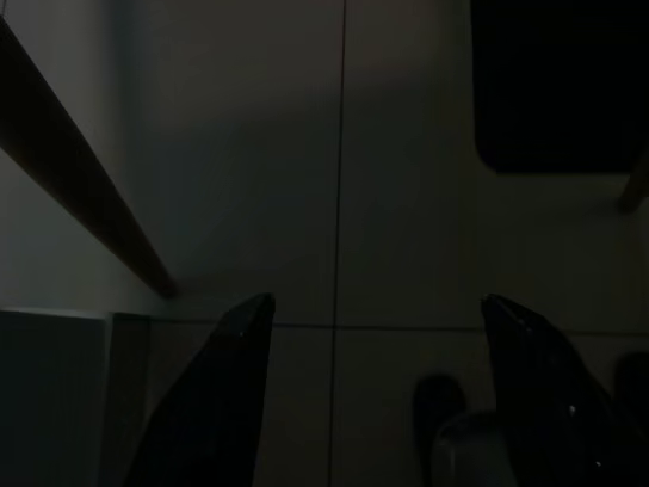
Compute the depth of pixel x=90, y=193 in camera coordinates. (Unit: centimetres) 44.2
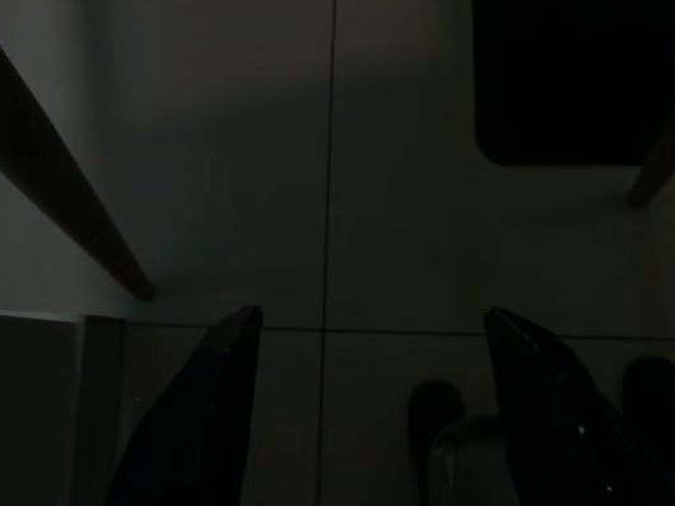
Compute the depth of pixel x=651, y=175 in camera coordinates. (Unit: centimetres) 62.5
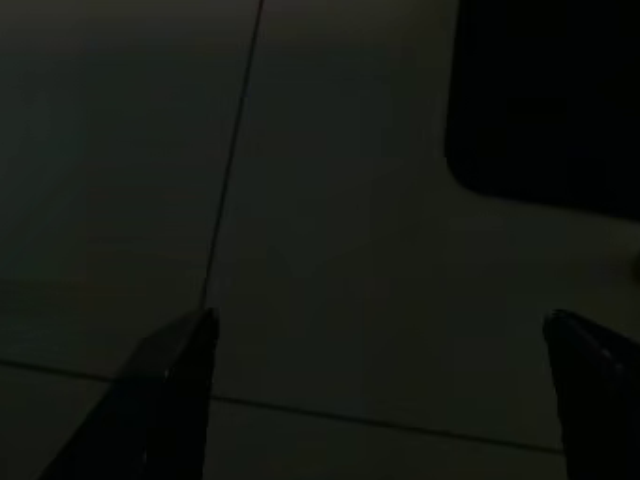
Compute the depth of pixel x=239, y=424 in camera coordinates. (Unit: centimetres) 68.7
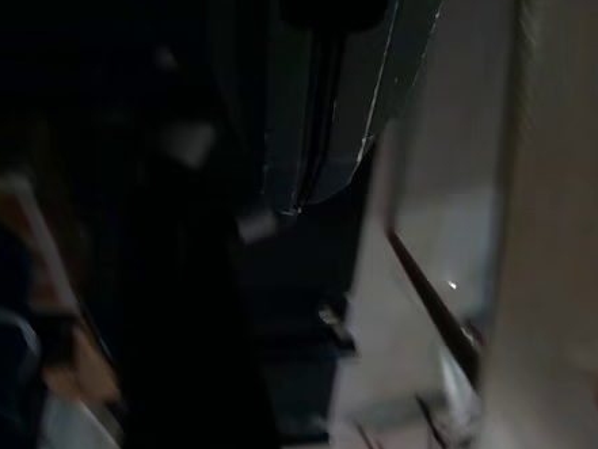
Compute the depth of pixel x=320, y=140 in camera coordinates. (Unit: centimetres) 8.2
